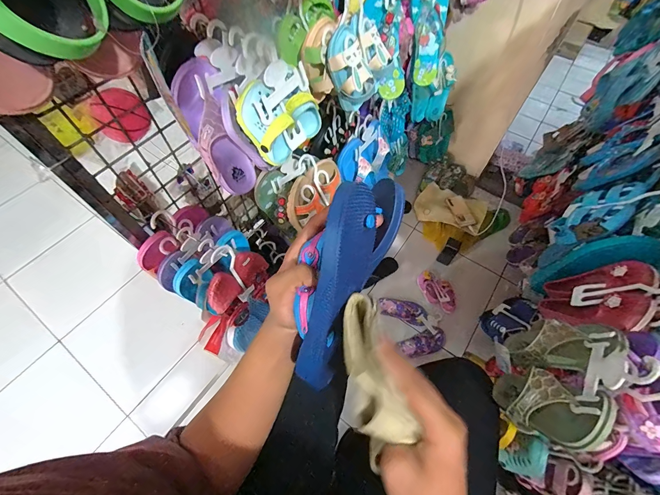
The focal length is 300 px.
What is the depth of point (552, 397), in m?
0.391
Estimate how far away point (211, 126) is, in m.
0.450
